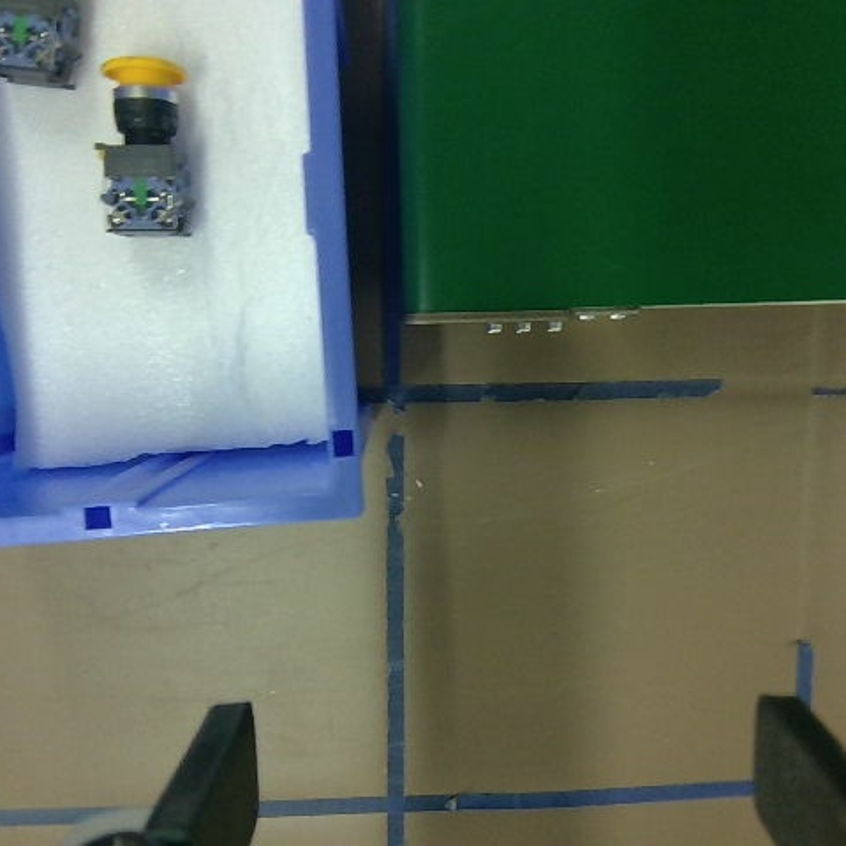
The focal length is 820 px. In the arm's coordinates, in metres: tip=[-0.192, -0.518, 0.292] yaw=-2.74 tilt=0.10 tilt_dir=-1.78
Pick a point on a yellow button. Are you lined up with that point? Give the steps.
Yellow button: pixel (131, 69)
Spot straight below the gripper: (429, 510)
Gap right in the picture ~ -0.140 m
Gap up in the picture ~ 0.221 m
Picture right, in the arm's axes = (cos(yaw), sin(yaw)) = (cos(-2.74), sin(-2.74)) = (-0.920, -0.391)
Picture up, in the arm's axes = (-sin(yaw), cos(yaw)) = (0.391, -0.920)
Move = gap right * picture right + gap up * picture up = -0.140 * (-0.920, -0.391) + 0.221 * (0.391, -0.920) = (0.215, -0.149) m
Goal = tip + move = (-0.192, -0.518) + (0.215, -0.149) = (0.023, -0.667) m
Length of the move = sqrt(0.215**2 + (-0.149)**2) = 0.262 m
Lined up (within 0.02 m)? 0.262 >= 0.02, so no
